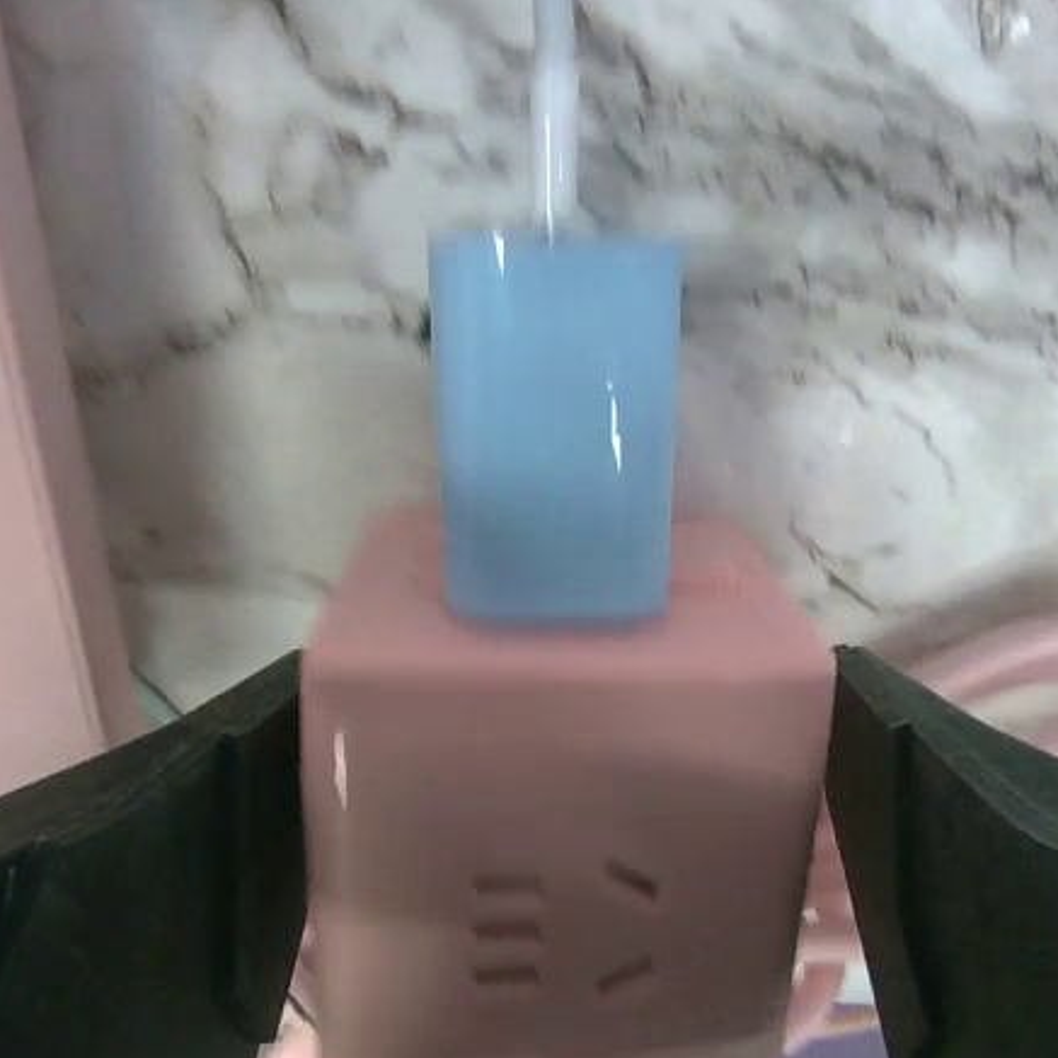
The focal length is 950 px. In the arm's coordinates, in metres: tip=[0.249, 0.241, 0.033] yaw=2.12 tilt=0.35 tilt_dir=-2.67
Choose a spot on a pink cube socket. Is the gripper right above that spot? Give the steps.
Pink cube socket: pixel (565, 904)
Where the gripper would land: (580, 670)
Offset right in the picture ≈ -0.002 m
Offset up in the picture ≈ 0.002 m
Picture right, in the arm's axes = (cos(yaw), sin(yaw)) = (cos(2.12), sin(2.12)) = (-0.522, 0.853)
Picture up, in the arm's axes = (-sin(yaw), cos(yaw)) = (-0.853, -0.522)
Move = offset right × picture right + offset up × picture up = -0.002 × (-0.522, 0.853) + 0.002 × (-0.853, -0.522) = (-0.001, -0.003) m
Goal = tip + move = (0.249, 0.241) + (-0.001, -0.003) = (0.248, 0.238) m
Length of the move = √((-0.001)² + (-0.003)²) = 0.003 m
Lined up (within 0.02 m)? 0.003 < 0.02, so yes
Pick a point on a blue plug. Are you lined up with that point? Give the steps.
Blue plug: pixel (558, 420)
Where the gripper would land: (580, 670)
Offset right in the picture ≈ 0.000 m
Offset up in the picture ≈ 0.053 m
Picture right, in the arm's axes = (cos(yaw), sin(yaw)) = (cos(2.12), sin(2.12)) = (-0.522, 0.853)
Picture up, in the arm's axes = (-sin(yaw), cos(yaw)) = (-0.853, -0.522)
Move = offset right × picture right + offset up × picture up = 0.000 × (-0.522, 0.853) + 0.053 × (-0.853, -0.522) = (-0.045, -0.028) m
Goal = tip + move = (0.249, 0.241) + (-0.045, -0.028) = (0.204, 0.213) m
Length of the move = √((-0.045)² + (-0.028)²) = 0.053 m
Lined up (within 0.02 m)? 0.053 ≥ 0.02, so no
